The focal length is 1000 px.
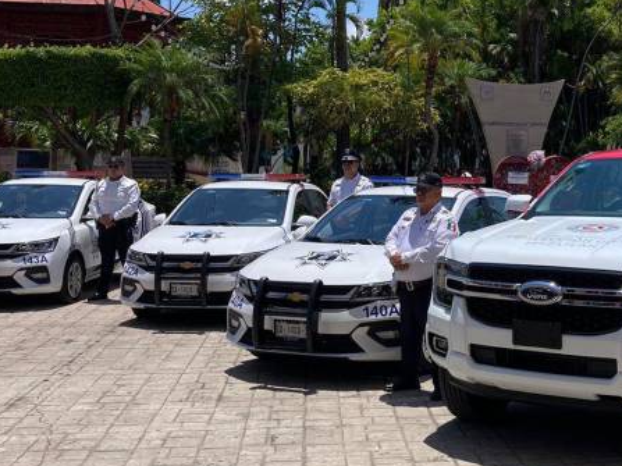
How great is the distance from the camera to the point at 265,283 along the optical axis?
25.7 ft

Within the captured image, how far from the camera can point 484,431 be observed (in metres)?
6.34

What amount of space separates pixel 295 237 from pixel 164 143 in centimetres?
1868

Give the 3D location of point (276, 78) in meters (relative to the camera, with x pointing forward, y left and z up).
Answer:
(30.03, 1.02, 4.58)

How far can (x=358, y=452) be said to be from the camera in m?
5.88

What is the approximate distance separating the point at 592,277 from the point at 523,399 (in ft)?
2.74

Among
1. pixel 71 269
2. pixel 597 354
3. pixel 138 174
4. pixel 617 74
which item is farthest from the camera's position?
pixel 617 74

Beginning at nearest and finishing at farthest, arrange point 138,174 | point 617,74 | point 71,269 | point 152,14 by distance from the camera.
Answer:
1. point 71,269
2. point 138,174
3. point 617,74
4. point 152,14

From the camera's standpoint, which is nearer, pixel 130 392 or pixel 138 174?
pixel 130 392

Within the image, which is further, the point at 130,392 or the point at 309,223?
the point at 309,223

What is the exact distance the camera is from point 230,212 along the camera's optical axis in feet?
37.1

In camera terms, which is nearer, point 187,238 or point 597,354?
point 597,354

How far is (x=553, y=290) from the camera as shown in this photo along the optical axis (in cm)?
521

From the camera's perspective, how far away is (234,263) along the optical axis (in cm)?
1004

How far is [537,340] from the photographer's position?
5.31 meters

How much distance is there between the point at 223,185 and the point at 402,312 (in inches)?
192

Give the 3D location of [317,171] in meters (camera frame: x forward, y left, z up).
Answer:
(31.18, -0.22, 1.89)

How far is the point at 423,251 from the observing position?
23.1 feet

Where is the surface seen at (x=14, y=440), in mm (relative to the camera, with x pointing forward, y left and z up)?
(6309, 1814, -1275)

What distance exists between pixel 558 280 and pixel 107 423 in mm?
3160

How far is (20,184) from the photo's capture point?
13506 mm

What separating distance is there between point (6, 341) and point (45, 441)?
3869mm

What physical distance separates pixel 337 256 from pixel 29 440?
297 cm
